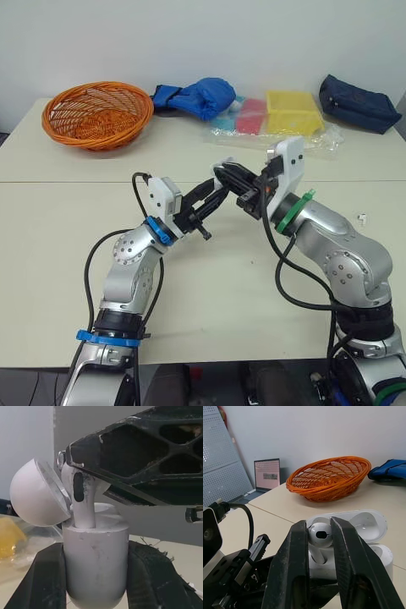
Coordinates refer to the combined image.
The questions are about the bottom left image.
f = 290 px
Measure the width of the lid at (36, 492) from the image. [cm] 1.6 cm or so.
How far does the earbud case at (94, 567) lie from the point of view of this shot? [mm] I'd estimate 81 mm.
